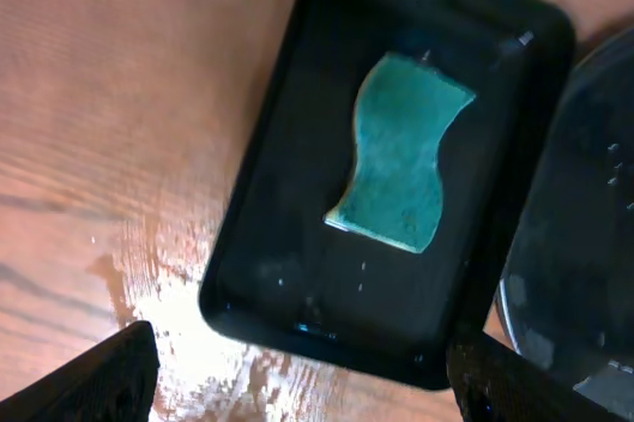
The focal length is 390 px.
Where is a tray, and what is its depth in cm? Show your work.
Pixel: (315, 291)
Endpoints: (257, 126), (518, 213)
Apparent size = sqrt((518 - 257)**2 + (213 - 126)**2) = 275 px
Real size ~ 18.6 cm
Depth = focal length * real size / apparent size = 390 * 18.6 / 275 = 26.4 cm
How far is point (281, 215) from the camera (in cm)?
27.2
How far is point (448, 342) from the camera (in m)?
0.29
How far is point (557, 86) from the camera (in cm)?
26.0
